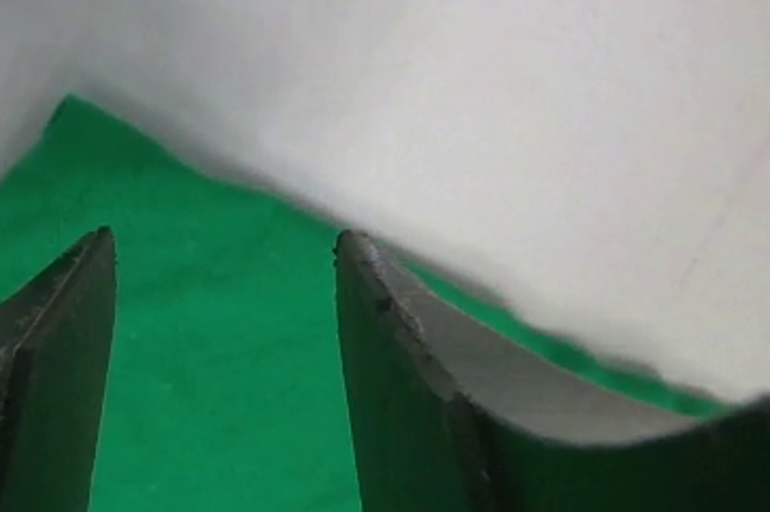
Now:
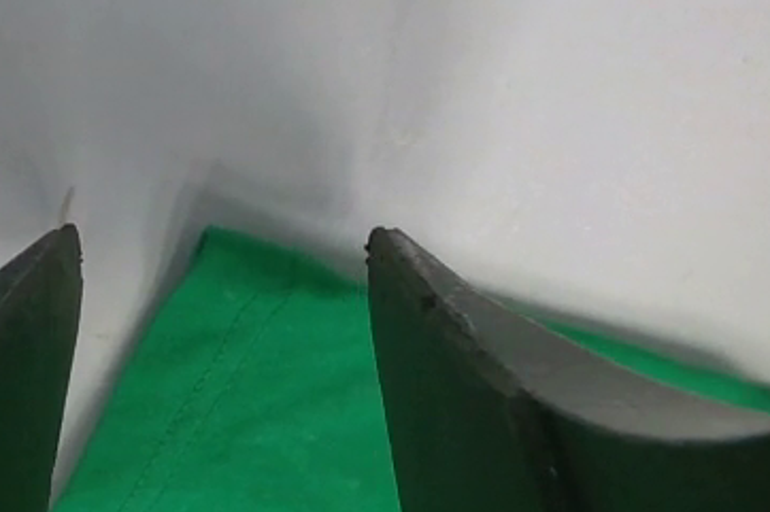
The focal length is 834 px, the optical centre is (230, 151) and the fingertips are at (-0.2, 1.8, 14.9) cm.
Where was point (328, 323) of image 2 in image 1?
[167, 212]
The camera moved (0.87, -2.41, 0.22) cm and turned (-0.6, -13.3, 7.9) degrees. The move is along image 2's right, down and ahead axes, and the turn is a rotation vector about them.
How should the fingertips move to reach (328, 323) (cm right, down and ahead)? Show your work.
In image 1: (167, 212)
Lens distortion: small
With the camera's turn undone = (167, 212) rotated by (0.6, 13.3, -7.9) degrees = (370, 199)
Disparity in y = 199 - 323 = -124 px
Pixels from centre = 199 - 151 = 48 px
Depth = (focal length * move down - pixels from centre * move ahead) / disparity = (834 * (-2.41) - 48 * 0.22) / (-124) = (-2009.94 - 10.56) / (-124) = -2020.5 / (-124) = 16.3 cm
Right of the camera = (x - centre x) * depth / focal length = (328 - 230) * 16.3 / 834 = 1.9 cm
Down from the camera = (y - centre y) * depth / focal length = (323 - 151) * 16.3 / 834 = 3.4 cm
Offset = (right, down, depth) - fingertips = (1.9, 3.4, 16.3) - (-0.2, 1.8, 14.9) = (2.1, 1.6, 1.4) cm
Is that point where the fingertips would close? no
